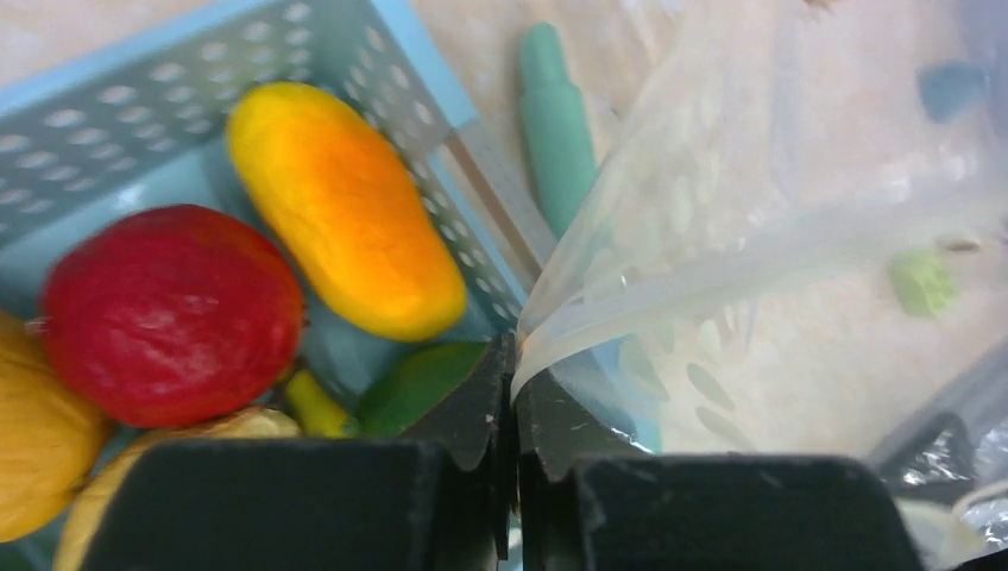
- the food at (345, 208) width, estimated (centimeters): 5.6
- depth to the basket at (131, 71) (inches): 5.7
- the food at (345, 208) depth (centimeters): 18.7
